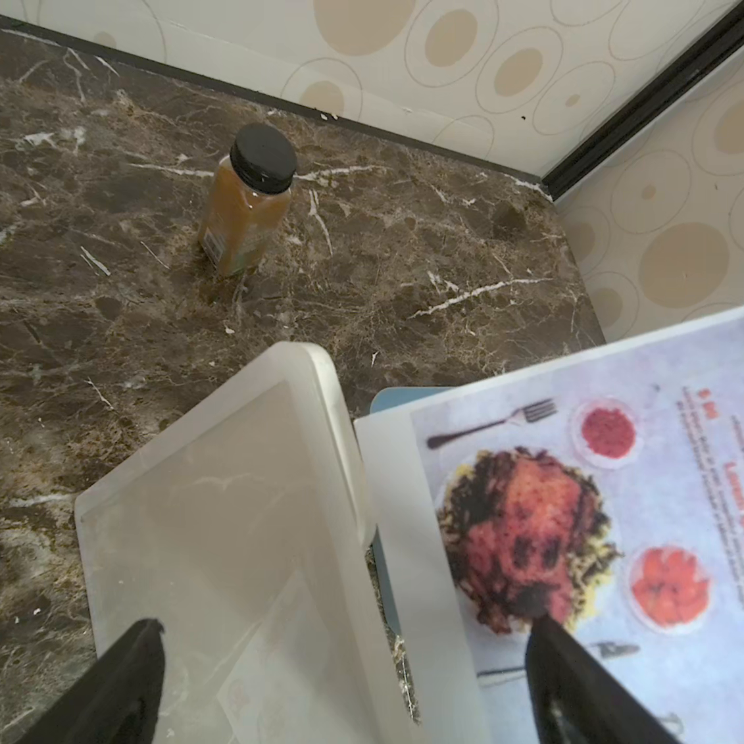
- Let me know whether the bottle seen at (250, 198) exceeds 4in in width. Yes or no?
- No.
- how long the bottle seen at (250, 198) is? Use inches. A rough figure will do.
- The true length of the bottle seen at (250, 198), not its pixel size, is 4in.
